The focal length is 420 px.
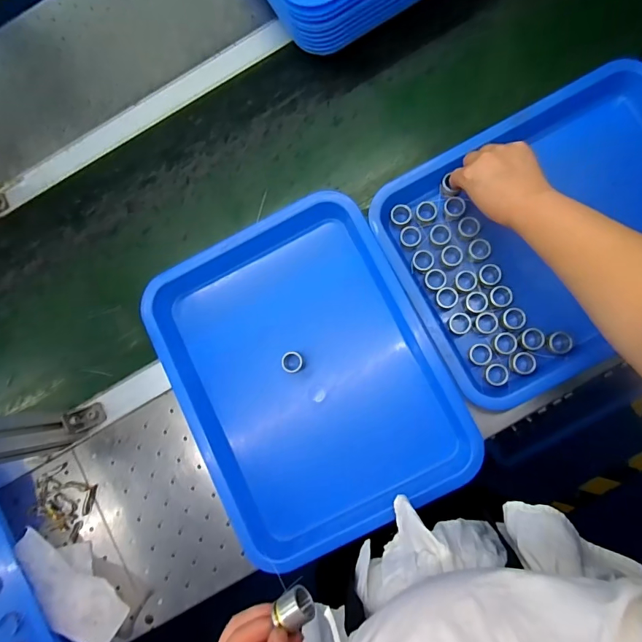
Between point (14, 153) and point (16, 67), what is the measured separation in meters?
0.133

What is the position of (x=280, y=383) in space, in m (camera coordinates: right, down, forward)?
(-0.050, 0.082, 0.544)

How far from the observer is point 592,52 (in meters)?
0.526

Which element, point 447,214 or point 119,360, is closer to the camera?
point 447,214

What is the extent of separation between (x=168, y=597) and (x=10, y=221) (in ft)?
1.804

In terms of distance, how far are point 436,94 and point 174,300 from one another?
0.430 meters

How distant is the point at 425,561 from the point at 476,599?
15.2 centimetres

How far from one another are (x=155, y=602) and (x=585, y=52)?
2.899ft

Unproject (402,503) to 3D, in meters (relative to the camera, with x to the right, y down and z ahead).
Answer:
(0.083, 0.183, 0.411)

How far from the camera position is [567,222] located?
355mm

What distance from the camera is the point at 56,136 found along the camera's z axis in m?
0.622

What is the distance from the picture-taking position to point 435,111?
549mm

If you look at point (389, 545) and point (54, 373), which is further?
point (54, 373)

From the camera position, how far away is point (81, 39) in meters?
0.639

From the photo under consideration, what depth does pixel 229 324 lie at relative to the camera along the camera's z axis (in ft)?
1.768

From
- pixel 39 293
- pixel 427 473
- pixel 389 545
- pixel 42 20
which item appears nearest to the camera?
pixel 389 545

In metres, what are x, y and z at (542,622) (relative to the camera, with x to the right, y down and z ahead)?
(0.108, 0.146, 0.192)

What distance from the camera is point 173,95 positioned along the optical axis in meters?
0.604

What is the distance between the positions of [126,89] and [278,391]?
18.93 inches

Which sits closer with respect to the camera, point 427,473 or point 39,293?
point 427,473

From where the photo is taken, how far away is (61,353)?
0.576m

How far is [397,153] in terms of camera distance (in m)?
0.552

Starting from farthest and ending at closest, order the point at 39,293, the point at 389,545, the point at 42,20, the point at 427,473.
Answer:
the point at 42,20, the point at 39,293, the point at 427,473, the point at 389,545
